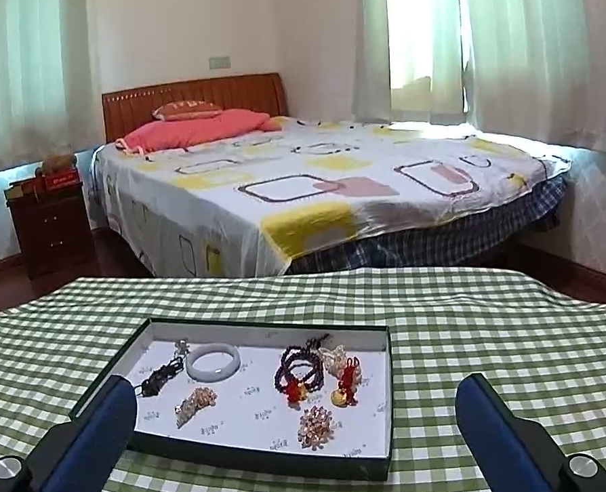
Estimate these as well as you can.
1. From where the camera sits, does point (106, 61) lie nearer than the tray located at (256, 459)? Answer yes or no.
No
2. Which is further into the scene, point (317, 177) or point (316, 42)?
Point (316, 42)
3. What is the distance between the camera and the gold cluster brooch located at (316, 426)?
397 millimetres
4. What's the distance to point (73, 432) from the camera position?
78 millimetres
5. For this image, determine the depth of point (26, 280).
2029 millimetres
